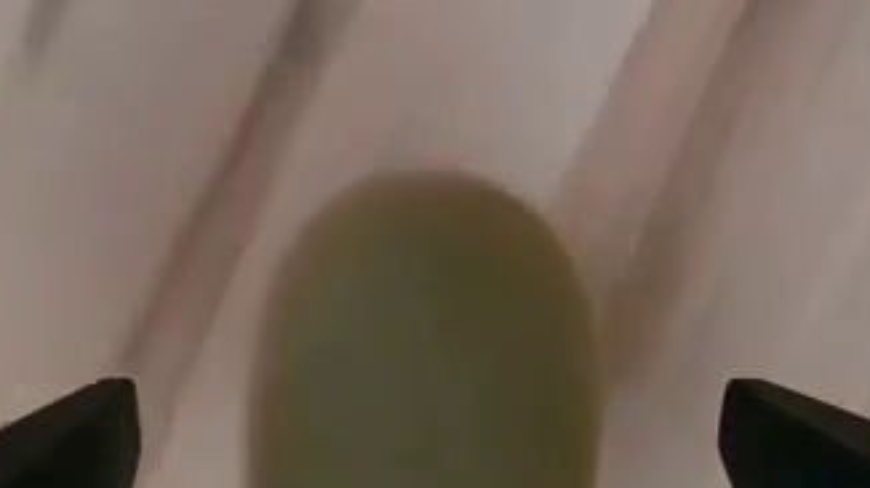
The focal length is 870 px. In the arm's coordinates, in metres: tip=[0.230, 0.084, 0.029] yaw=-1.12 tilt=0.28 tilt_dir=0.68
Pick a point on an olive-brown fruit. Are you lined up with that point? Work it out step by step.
Olive-brown fruit: pixel (425, 428)
Where the gripper would land: (438, 418)
Error right in the image: about -0.002 m
Error up in the image: about -0.001 m
Image right, in the arm's axes = (cos(yaw), sin(yaw)) = (cos(-1.12), sin(-1.12)) = (0.436, -0.900)
Image up, in the arm's axes = (-sin(yaw), cos(yaw)) = (0.900, 0.436)
Move = error right * image right + error up * image up = -0.002 * (0.436, -0.900) + (-0.001) * (0.900, 0.436) = (-0.002, 0.001) m
Target = tip + move = (0.230, 0.084) + (-0.002, 0.001) = (0.228, 0.085) m
Length of the move = sqrt((-0.002)^2 + 0.001^2) = 0.002 m
Lined up (within 0.02 m)? 0.002 < 0.02, so yes
